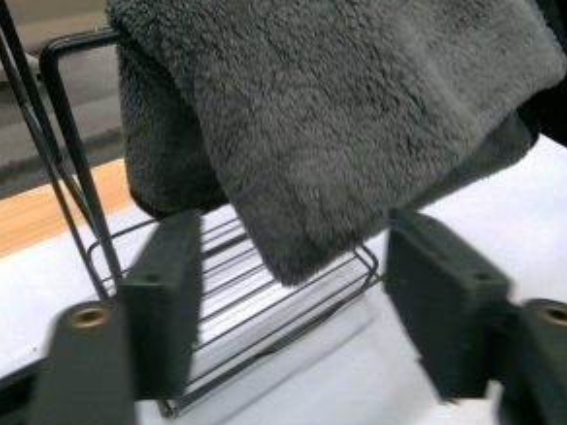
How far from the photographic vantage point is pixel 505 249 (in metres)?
0.443

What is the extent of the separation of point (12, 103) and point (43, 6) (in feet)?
1.634

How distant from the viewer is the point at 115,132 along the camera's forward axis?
4.883 ft

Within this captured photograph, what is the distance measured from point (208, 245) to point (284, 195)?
0.283m

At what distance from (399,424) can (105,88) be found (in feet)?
5.625

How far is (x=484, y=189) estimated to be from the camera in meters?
0.507

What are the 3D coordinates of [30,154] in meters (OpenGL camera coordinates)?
(-0.845, 0.195, -1.340)

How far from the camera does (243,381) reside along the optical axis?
1.017 ft

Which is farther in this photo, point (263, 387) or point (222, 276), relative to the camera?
point (222, 276)

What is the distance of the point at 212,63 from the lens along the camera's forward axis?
0.373ft

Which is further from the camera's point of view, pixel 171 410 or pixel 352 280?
pixel 352 280

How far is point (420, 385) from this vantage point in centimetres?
32.8

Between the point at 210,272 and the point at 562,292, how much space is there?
0.329 meters

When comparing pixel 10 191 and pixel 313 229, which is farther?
pixel 10 191

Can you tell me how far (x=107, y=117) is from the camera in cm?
154.0

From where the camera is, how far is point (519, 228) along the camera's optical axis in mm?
467

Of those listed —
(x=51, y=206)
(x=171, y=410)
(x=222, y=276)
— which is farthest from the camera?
(x=51, y=206)

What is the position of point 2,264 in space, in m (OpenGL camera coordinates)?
(-0.246, -0.046, -0.349)

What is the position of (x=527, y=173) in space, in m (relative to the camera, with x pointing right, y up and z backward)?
(0.297, 0.047, -0.538)

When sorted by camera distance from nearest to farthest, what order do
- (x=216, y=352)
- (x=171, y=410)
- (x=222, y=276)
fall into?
(x=171, y=410) < (x=216, y=352) < (x=222, y=276)

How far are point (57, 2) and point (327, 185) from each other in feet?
4.606

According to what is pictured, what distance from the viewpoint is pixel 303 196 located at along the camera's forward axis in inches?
4.91

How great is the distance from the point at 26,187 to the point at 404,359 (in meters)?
1.274
